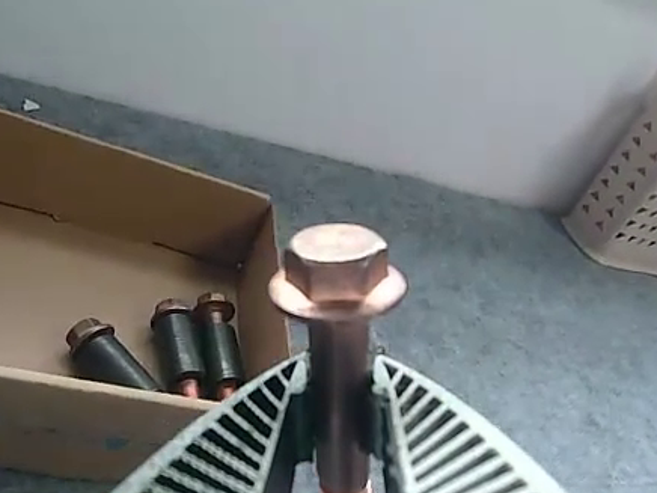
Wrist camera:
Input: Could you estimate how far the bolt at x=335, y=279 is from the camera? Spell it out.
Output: ninety-nine millimetres
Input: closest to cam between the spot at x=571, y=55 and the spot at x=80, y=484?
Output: the spot at x=80, y=484
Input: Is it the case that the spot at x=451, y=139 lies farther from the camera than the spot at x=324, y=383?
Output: yes
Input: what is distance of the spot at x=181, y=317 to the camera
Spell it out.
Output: three hundred eighteen millimetres
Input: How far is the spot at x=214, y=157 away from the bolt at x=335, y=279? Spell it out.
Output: three hundred ninety-five millimetres
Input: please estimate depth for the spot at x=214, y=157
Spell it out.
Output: four hundred seventy-nine millimetres
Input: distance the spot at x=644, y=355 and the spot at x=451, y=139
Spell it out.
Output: two hundred forty-one millimetres
